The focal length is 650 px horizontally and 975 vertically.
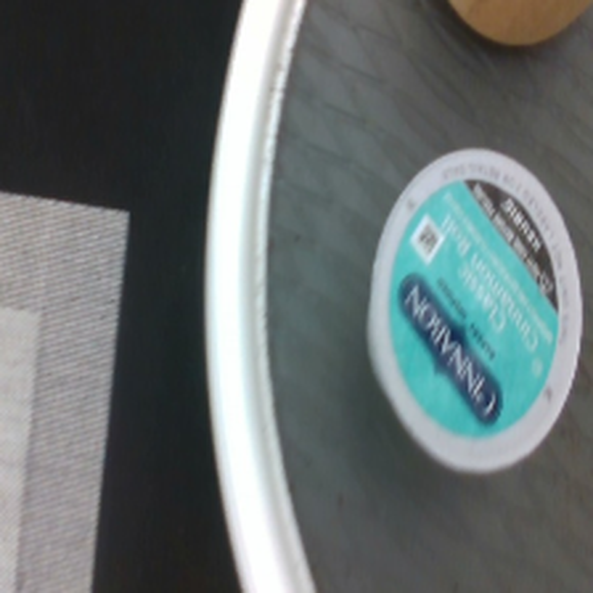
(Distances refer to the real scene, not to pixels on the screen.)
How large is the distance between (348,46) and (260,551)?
107 millimetres

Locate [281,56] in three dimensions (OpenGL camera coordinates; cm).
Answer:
(-0.7, 4.9, -20.1)

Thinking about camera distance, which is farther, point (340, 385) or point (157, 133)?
point (157, 133)

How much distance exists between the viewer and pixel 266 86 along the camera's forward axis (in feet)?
0.65

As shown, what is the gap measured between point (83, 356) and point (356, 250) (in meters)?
0.22

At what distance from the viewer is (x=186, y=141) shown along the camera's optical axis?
37.9cm

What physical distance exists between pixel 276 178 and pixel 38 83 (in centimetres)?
23.7

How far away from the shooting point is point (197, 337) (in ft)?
1.22

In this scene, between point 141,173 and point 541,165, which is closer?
point 541,165

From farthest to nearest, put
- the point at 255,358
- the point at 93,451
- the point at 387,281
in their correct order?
1. the point at 93,451
2. the point at 255,358
3. the point at 387,281

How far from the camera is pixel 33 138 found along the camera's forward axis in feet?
1.23

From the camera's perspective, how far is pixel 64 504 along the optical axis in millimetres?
359

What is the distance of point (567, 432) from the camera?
0.669 ft

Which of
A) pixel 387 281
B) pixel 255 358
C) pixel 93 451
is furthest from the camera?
pixel 93 451

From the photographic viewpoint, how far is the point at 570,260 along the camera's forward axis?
15.9cm

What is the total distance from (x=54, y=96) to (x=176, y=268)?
3.81 inches

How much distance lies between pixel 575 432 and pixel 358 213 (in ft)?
0.27

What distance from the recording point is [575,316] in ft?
0.52

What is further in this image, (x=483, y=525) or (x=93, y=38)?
(x=93, y=38)

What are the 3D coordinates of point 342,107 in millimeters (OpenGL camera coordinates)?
(12, 40, -205)

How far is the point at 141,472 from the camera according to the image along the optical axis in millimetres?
362

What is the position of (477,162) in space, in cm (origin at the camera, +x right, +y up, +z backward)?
(4.2, 2.2, -16.0)

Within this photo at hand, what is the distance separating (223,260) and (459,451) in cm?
7.8
